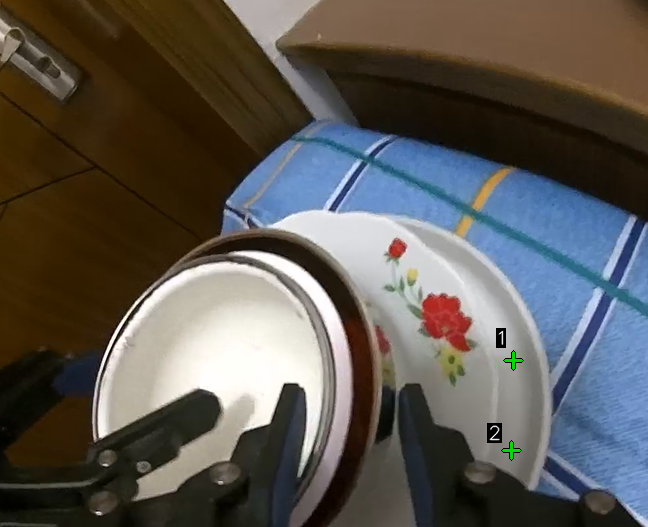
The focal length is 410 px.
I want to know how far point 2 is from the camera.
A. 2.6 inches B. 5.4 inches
B
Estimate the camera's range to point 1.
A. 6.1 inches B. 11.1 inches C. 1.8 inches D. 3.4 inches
A
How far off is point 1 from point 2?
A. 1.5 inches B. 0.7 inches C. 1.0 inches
A
